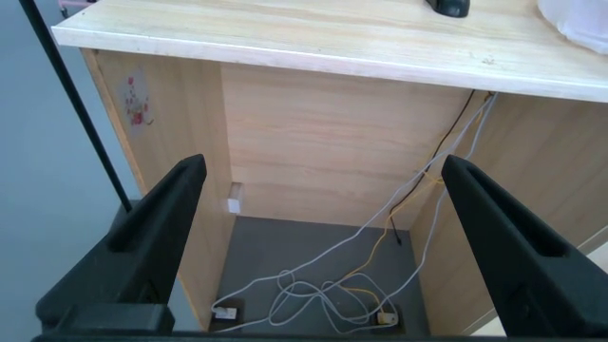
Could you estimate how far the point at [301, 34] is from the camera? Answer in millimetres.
341 mm
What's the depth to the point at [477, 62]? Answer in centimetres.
33.6 cm
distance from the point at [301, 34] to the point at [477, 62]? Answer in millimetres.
191 mm
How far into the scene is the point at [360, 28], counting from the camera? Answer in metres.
0.374 m
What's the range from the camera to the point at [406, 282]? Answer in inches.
48.4 in
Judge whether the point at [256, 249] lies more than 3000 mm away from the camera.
no
